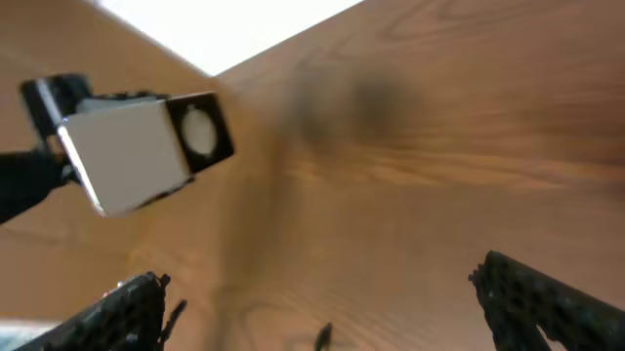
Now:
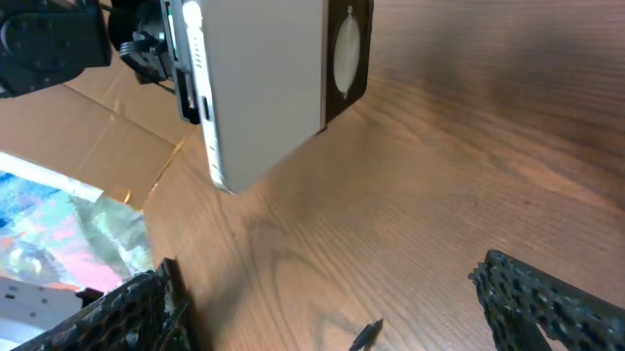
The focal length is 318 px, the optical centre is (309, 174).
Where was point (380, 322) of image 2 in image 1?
[329, 324]
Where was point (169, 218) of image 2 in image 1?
hidden
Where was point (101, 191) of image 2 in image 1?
hidden
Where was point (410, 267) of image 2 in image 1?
[337, 271]
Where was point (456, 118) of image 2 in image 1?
[335, 155]
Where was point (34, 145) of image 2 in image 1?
out of view
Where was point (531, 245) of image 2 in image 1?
[399, 221]
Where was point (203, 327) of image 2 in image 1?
out of view
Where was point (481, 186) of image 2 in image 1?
[362, 195]
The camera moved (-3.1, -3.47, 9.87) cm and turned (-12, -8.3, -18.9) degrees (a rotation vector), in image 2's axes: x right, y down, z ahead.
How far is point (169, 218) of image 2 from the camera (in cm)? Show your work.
Same point in image 1: hidden, so can't triangulate
Estimated depth ~ 70.8 cm
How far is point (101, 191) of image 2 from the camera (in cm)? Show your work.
Same point in image 1: hidden, so can't triangulate
Estimated depth ~ 82.1 cm
